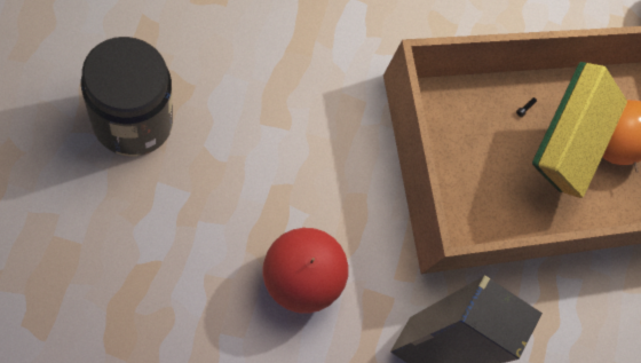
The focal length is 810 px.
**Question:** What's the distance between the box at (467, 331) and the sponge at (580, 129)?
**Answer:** 26cm

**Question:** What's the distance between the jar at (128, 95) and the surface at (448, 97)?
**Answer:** 31cm

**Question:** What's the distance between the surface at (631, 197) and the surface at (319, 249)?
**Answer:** 34cm

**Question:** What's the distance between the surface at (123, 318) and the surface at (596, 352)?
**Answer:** 43cm

